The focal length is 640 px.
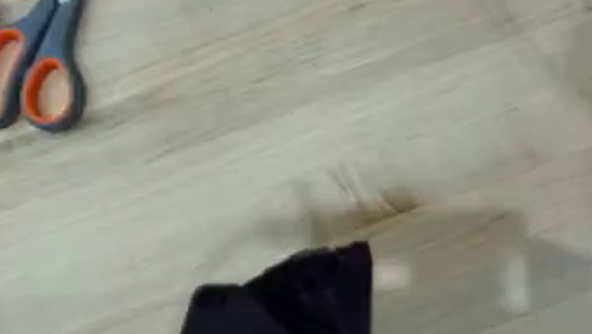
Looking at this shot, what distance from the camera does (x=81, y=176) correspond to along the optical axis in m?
0.455

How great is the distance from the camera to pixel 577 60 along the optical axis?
429mm

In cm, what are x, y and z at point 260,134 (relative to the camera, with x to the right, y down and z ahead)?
(-2.3, -2.2, 44.6)

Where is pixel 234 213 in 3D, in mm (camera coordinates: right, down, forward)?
(-41, 32, 438)

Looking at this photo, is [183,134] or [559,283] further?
[183,134]

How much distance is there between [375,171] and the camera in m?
0.432

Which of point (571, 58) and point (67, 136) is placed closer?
point (571, 58)

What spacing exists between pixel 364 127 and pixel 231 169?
0.095m

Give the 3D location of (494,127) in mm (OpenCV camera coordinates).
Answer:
(136, -27, 428)

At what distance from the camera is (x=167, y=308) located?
1.420 feet

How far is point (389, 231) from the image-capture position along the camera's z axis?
1.392 ft

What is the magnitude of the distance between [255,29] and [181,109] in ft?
0.249

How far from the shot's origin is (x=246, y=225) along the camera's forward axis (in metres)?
0.436

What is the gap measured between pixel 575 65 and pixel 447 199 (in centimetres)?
12.9

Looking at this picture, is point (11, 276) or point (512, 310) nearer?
point (512, 310)

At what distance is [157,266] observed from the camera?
438 mm

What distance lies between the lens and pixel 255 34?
0.458 m

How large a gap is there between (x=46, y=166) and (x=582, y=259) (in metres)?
0.367

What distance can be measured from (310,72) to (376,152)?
7.2 cm

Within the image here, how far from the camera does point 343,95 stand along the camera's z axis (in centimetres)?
44.4
